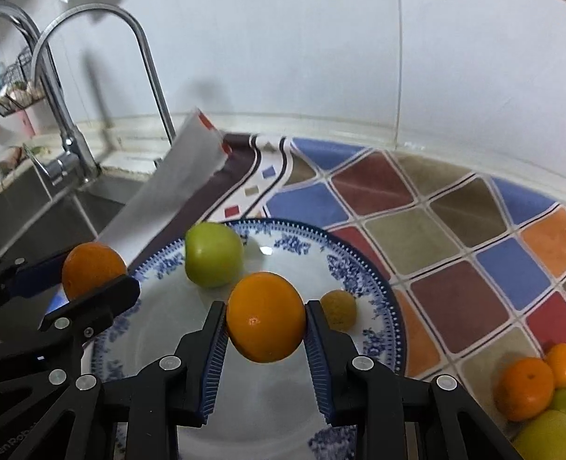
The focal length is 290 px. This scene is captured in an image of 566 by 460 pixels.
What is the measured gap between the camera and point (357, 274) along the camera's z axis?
0.671 ft

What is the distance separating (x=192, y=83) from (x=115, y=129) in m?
0.232

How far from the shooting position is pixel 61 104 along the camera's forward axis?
33.9cm

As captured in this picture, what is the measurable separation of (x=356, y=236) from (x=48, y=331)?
0.765ft

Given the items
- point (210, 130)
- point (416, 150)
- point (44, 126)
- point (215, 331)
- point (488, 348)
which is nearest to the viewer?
point (215, 331)

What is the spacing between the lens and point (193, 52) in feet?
0.987

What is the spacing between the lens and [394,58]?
22.3 cm

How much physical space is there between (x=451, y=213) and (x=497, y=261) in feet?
0.225

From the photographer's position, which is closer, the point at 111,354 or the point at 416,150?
the point at 111,354

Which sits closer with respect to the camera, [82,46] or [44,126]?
[82,46]

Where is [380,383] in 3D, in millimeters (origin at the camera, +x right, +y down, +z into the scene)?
(27, 41, 66)

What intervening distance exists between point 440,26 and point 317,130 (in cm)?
17.8

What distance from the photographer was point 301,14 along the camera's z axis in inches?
8.93

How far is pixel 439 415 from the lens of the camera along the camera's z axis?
0.053 meters

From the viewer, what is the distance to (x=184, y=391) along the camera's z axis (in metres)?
0.067

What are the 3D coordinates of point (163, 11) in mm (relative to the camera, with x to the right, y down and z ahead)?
(-149, -282, 267)

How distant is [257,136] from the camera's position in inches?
12.48

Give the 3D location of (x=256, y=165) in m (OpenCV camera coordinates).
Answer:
(-0.031, -0.078, 0.343)

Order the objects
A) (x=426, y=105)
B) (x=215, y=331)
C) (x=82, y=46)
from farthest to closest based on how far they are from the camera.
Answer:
(x=82, y=46), (x=426, y=105), (x=215, y=331)

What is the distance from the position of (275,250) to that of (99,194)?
33.8 cm

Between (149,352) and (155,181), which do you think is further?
(155,181)

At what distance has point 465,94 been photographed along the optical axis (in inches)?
8.33

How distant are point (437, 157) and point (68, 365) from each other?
1.048 ft
